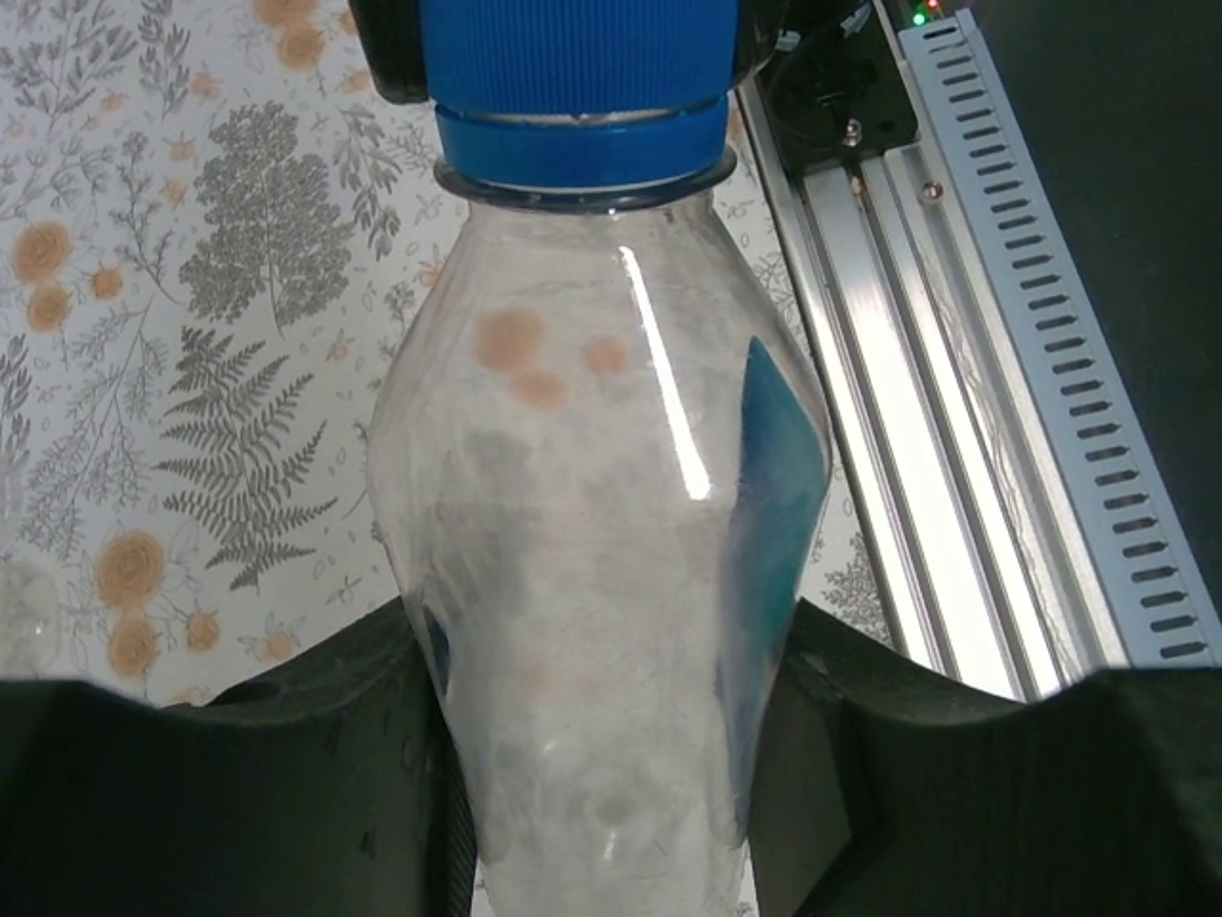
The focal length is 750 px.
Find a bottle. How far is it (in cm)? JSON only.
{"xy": [600, 457], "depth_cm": 7.3}
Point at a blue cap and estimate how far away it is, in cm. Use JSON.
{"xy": [554, 62], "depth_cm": 6.1}
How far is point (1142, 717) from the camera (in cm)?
3.4
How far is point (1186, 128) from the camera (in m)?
0.369
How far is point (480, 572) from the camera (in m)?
0.079
